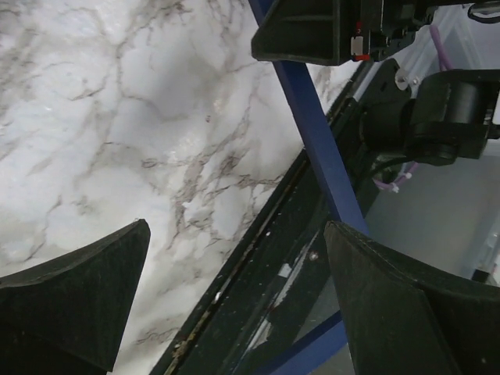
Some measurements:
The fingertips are 5.7 inches off the table.
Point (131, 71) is 0.0 inches above the table.
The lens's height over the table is 10.7 inches.
